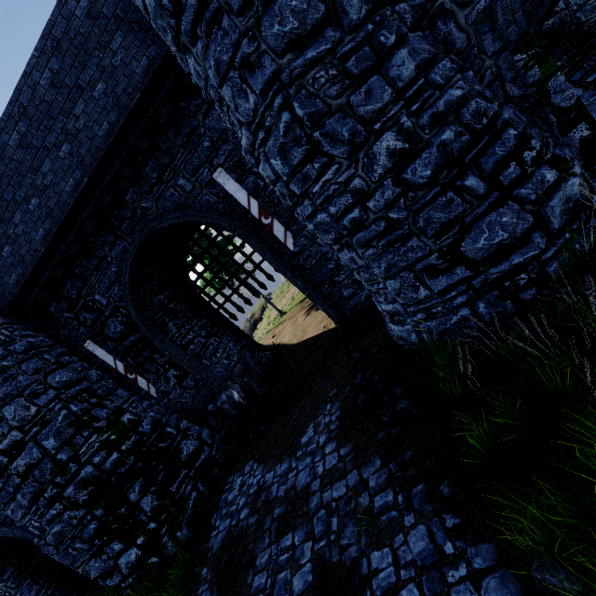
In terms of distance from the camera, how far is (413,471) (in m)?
4.26

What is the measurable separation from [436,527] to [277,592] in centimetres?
289

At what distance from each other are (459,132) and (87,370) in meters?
11.4

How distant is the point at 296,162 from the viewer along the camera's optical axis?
464cm

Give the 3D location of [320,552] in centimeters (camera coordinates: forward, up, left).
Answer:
(451, -385, -35)

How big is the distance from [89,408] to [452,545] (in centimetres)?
891

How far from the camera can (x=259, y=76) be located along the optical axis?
4.27m

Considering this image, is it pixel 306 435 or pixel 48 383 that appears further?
pixel 48 383

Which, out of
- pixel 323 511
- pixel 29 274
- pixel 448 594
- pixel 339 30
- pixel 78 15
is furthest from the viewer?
pixel 29 274

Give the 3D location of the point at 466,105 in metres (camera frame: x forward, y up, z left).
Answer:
(4.29, 2.77, -2.42)

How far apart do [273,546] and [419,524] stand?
3.08 metres

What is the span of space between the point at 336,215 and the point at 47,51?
28.2 ft

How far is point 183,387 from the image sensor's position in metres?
11.1

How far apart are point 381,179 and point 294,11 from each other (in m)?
2.47

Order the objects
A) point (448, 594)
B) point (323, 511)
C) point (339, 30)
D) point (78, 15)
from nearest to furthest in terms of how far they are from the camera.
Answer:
1. point (448, 594)
2. point (339, 30)
3. point (323, 511)
4. point (78, 15)

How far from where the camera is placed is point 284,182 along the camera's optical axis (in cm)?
518

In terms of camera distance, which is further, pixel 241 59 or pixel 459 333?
pixel 459 333

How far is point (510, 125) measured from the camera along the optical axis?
179 inches

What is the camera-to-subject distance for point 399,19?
14.2ft

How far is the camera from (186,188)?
8.71 m

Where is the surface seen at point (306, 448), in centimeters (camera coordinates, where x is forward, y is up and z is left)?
(672, -339, -20)

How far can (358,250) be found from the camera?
208 inches
